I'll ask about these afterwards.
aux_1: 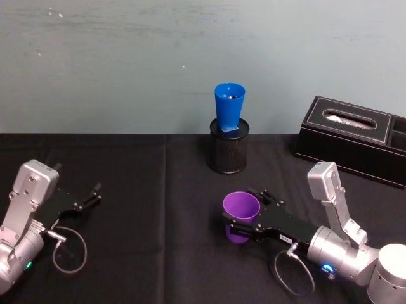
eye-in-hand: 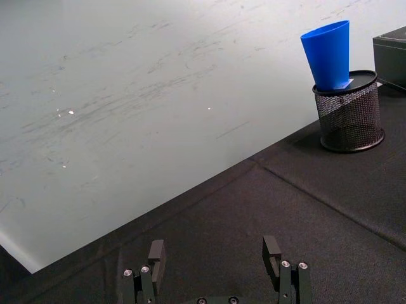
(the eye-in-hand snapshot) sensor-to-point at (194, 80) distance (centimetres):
66
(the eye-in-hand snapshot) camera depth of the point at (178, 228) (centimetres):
37
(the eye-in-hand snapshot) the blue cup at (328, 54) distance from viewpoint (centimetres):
34
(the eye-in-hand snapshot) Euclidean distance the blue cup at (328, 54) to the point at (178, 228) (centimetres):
32
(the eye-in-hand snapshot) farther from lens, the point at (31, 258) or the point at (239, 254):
point at (31, 258)
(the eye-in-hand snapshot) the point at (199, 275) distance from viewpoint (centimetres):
28
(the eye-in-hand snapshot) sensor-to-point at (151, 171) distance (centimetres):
70
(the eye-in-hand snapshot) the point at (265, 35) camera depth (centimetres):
68
